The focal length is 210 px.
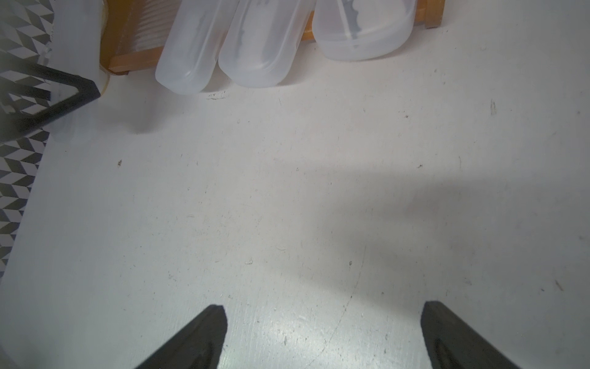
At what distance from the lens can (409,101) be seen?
159 millimetres

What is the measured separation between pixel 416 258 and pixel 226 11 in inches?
11.42

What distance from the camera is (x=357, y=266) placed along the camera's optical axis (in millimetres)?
152

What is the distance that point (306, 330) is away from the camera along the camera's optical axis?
0.157 m

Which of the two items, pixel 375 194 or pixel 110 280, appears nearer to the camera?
pixel 375 194

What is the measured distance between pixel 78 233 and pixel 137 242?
14.2 centimetres

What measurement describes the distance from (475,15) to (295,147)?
6.39 inches

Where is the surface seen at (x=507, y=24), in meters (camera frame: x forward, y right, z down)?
(0.143, 0.142, -0.107)

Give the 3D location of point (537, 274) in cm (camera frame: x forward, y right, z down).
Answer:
(11.4, 13.0, 4.4)

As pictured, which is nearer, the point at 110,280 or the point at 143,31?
the point at 110,280

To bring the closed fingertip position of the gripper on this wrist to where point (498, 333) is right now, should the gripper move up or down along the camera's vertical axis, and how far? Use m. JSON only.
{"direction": "down", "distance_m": 0.024}

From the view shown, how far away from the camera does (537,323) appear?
110 mm

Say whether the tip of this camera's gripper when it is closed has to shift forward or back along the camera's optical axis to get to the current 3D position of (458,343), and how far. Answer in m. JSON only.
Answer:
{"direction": "back", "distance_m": 0.028}

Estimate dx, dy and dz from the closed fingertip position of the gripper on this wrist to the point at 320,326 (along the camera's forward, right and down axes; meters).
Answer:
(0.060, 0.009, 0.044)

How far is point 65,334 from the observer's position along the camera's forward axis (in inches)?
11.04

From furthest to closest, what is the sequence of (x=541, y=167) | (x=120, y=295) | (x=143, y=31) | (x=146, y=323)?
(x=143, y=31), (x=120, y=295), (x=146, y=323), (x=541, y=167)

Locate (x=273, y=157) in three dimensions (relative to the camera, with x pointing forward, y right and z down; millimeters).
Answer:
(200, -27, -29)

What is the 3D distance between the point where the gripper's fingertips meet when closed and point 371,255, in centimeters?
7.2

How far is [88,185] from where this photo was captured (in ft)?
1.069

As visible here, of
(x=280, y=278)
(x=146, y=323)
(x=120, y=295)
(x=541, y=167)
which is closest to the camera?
(x=541, y=167)

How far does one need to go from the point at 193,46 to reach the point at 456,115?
0.836 feet

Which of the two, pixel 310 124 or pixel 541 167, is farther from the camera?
pixel 310 124

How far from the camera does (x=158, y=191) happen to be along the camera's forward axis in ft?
0.852

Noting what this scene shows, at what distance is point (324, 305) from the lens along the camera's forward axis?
0.156m

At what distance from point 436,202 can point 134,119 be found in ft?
1.309

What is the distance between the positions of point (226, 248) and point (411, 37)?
238mm

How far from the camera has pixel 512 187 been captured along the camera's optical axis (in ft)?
0.412
